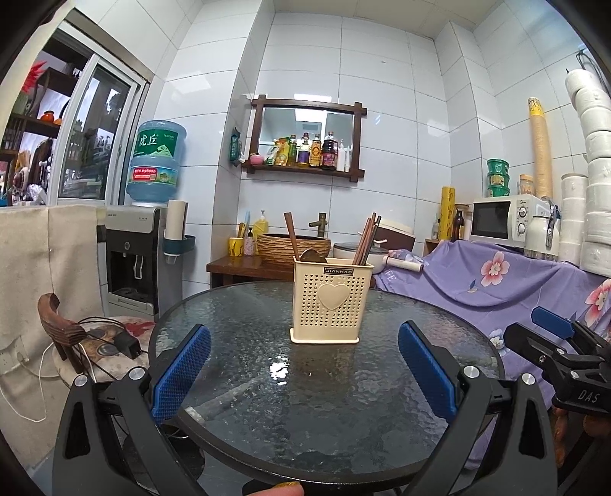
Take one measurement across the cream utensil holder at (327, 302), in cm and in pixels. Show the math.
Physical size: about 13.2 cm
Edge pixels: (293, 299), (365, 303)
Size in pixels = sqrt((365 - 293)^2 + (303 - 299)^2) = 72 px
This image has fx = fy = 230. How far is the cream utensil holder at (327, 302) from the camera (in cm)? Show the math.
Depth = focal length * physical size / size in pixels = 230 * 13.2 / 72 = 42.2 cm
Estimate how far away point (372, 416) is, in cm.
23.3
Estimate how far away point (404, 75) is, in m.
1.307
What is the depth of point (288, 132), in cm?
139.8
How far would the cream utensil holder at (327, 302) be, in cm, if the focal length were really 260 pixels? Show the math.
Depth = focal length * physical size / size in pixels = 260 * 13.2 / 72 = 47.7 cm
